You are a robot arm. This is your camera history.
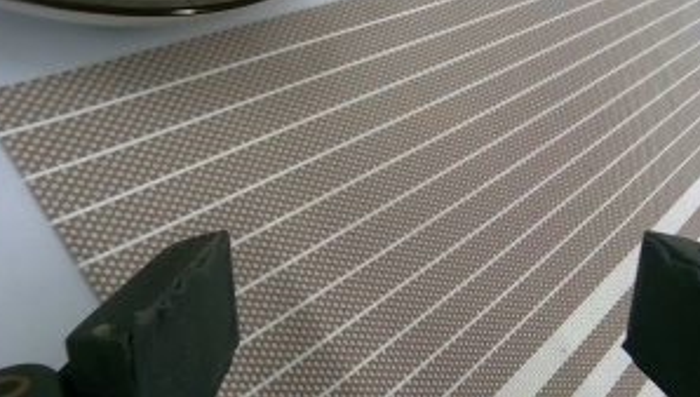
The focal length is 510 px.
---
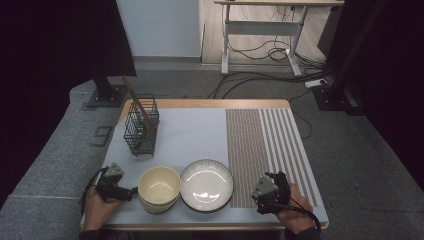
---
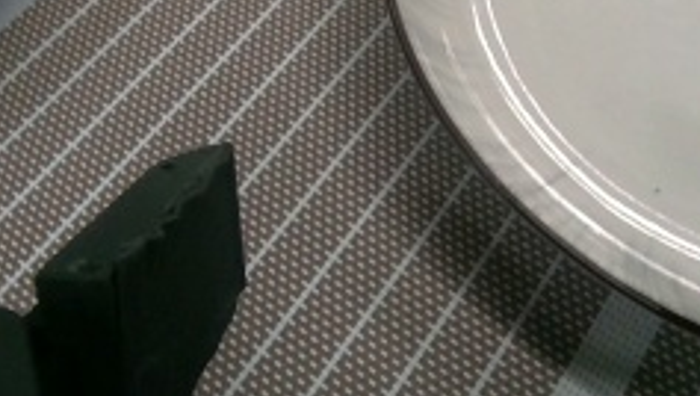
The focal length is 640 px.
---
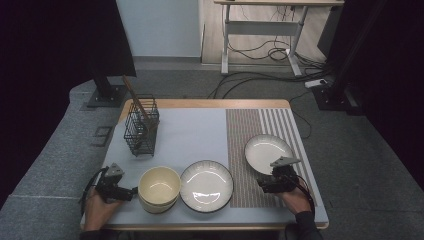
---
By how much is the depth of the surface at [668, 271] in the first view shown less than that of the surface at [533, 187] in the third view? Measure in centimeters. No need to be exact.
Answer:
3 centimeters
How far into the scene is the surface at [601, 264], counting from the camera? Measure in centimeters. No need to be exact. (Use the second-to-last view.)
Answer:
10 centimeters
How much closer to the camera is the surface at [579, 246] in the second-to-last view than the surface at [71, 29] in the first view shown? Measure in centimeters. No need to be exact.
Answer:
5 centimeters
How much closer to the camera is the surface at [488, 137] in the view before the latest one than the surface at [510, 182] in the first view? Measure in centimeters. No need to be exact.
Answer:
9 centimeters
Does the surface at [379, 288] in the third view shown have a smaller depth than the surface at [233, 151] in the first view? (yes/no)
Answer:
yes
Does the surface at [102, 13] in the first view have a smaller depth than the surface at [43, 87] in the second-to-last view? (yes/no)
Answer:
yes
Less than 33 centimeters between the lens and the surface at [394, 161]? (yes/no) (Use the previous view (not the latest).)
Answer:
yes
